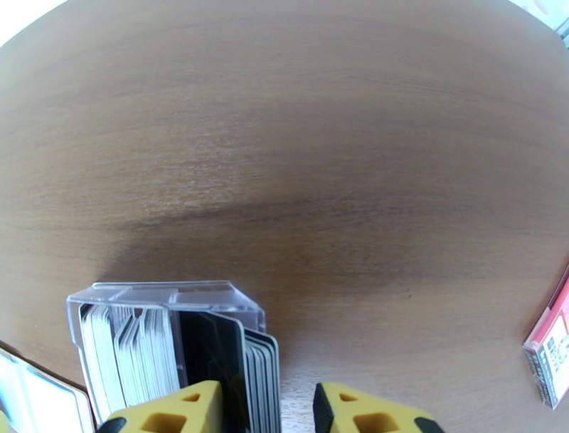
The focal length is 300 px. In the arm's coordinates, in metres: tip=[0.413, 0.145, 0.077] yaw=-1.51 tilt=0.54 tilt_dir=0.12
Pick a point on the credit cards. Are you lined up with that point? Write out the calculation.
Credit cards: at (249, 370)
Going straight down, the gripper lands at: (289, 334)
Error right in the picture: about -0.012 m
Error up in the picture: about 0.006 m (measured parallel to the ground, though from here the point appears below the landing spot)
Picture right, in the arm's axes = (cos(yaw), sin(yaw)) = (cos(-1.51), sin(-1.51)) = (0.061, -0.998)
Picture up, in the arm's axes = (-sin(yaw), cos(yaw)) = (0.998, 0.061)
Move = error right * picture right + error up * picture up = -0.012 * (0.061, -0.998) + 0.006 * (0.998, 0.061) = (0.005, 0.012) m
New position = tip + move = (0.413, 0.145) + (0.005, 0.012) = (0.418, 0.157) m
Length of the move = sqrt(0.005^2 + 0.012^2) = 0.013 m
Lined up (within 0.02 m)? 0.013 < 0.02, so yes
